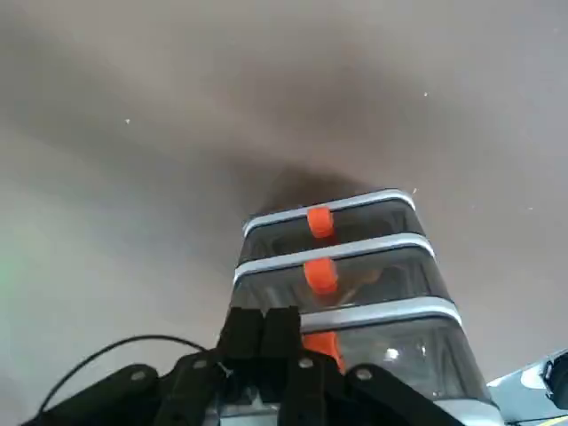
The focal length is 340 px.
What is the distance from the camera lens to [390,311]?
6.63 inches

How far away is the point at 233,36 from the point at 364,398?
188 millimetres

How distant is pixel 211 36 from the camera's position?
0.633ft

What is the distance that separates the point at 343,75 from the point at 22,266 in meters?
0.333

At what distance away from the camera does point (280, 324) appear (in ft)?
0.415

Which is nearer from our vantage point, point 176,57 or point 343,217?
point 176,57

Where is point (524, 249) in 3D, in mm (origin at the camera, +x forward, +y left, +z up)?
(271, -189, -26)

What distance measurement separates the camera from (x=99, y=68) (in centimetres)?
20.7

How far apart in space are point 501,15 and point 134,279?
1.101 ft

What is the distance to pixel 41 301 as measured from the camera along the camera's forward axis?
0.351m

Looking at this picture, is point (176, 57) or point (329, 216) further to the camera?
point (329, 216)

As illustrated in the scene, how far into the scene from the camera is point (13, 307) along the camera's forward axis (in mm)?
360

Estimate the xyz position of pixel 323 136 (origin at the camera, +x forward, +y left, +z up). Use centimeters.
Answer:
(22.4, -2.4, 5.3)

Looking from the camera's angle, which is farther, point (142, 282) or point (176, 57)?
point (142, 282)

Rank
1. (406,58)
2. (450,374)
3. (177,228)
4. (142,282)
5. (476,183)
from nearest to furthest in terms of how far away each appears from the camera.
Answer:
(450,374), (406,58), (476,183), (177,228), (142,282)

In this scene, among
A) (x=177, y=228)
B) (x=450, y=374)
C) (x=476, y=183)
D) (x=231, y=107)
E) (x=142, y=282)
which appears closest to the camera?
(x=450, y=374)

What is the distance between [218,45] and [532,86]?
0.601ft

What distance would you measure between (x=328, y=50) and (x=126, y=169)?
0.536 ft

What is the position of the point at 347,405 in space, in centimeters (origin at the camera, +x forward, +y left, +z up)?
(9.3, -1.7, -5.1)

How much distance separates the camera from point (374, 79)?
7.92 inches

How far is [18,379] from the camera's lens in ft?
1.505

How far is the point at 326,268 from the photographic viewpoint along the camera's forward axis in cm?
18.8

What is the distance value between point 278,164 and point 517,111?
0.152m
